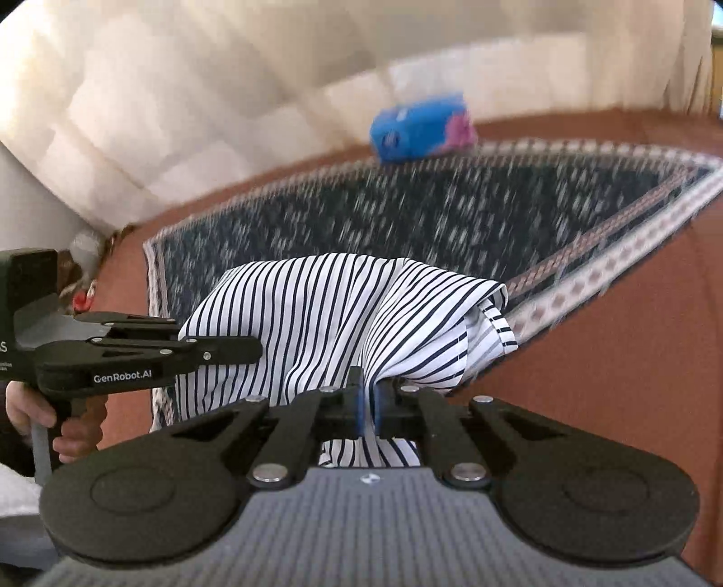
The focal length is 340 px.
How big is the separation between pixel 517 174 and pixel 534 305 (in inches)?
6.81

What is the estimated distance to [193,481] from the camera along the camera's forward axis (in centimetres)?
5.1

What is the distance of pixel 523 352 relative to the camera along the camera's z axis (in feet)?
0.760

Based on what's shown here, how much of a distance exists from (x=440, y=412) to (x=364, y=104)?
489mm

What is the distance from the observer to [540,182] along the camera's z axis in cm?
31.1

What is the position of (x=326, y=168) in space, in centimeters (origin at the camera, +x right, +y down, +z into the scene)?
(-6.6, -21.6, 49.1)

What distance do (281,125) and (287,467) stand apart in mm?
570

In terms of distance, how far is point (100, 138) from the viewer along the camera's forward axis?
52.9 centimetres

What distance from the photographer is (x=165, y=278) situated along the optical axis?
1.721ft

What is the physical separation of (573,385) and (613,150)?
0.296 metres

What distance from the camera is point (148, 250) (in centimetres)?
65.1

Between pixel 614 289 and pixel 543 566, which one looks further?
pixel 614 289

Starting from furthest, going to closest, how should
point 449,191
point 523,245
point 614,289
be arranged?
point 449,191 → point 523,245 → point 614,289

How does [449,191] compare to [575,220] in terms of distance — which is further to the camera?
[449,191]

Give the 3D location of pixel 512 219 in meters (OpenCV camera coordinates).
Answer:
(0.139, -0.086, 0.300)

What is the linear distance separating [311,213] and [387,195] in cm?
10.7

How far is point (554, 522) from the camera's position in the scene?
0.041 m

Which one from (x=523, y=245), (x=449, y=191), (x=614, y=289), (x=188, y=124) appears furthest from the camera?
(x=188, y=124)

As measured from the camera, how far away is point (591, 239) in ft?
0.823

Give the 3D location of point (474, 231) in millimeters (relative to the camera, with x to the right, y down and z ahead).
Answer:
(101, -73, 308)

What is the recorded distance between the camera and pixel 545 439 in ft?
0.229

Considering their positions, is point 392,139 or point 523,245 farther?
point 392,139

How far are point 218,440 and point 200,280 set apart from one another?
45.1cm
